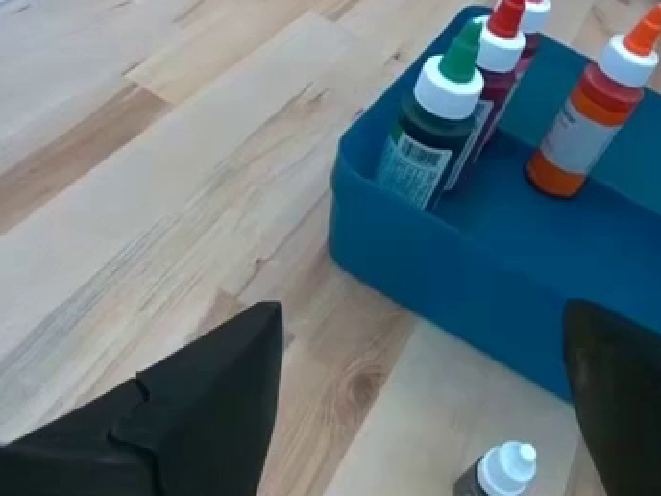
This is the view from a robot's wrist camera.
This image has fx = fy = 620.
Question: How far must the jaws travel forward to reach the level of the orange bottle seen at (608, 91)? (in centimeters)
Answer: approx. 23.4 cm

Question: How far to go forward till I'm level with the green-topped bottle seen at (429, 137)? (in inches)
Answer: approx. 6.7 in

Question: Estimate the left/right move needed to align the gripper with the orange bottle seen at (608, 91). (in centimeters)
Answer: 11.3 cm right

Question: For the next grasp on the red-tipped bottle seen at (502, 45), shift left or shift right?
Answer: right

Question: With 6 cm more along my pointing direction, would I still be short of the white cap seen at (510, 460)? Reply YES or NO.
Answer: YES

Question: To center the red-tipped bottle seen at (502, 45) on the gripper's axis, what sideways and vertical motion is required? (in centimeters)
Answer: 5.0 cm right and 3.5 cm up

